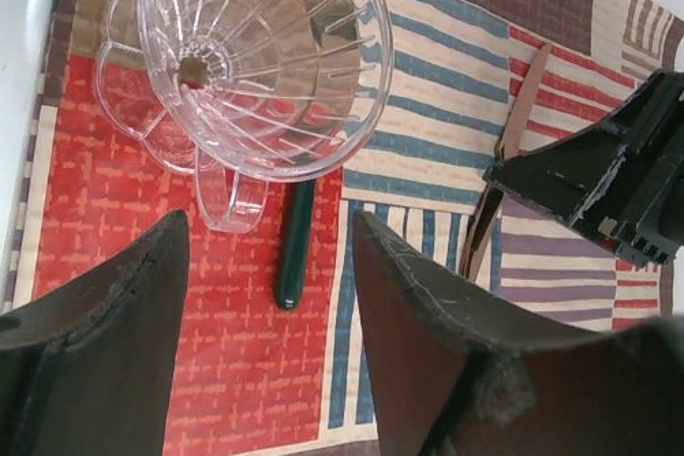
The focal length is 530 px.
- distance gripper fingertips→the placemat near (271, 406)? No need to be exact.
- 16 centimeters
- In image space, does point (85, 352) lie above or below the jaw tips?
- below
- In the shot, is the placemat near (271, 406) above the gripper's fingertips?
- no
